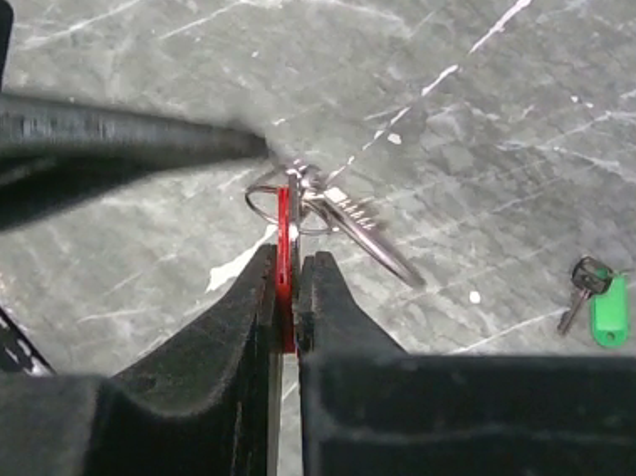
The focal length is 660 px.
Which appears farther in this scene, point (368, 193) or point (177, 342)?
point (368, 193)

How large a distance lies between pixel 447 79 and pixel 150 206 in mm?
207

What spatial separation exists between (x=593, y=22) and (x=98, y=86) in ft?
1.074

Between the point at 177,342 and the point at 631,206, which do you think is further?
the point at 631,206

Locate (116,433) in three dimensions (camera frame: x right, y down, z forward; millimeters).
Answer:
(-12, 12, 40)

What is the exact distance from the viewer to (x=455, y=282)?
0.419 metres

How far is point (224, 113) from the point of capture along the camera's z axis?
0.419 m

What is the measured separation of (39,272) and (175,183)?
0.330 ft

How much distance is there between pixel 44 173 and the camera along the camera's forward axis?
0.149m

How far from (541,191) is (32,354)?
13.18 inches

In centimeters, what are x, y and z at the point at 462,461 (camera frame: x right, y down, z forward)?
(0.8, 1.2, 3.7)

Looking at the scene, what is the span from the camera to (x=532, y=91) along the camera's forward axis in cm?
42.2

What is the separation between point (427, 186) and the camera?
0.420 metres

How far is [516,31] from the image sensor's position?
1.387ft

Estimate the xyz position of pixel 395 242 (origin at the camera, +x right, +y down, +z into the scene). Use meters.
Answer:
(0.049, 0.002, 0.419)

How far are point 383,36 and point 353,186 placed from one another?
0.101 meters

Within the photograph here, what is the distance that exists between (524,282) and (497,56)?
148 mm

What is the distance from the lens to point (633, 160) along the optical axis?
0.422 metres

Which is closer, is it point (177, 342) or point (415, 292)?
point (177, 342)

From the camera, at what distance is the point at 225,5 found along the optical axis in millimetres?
420

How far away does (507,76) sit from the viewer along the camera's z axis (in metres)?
0.422
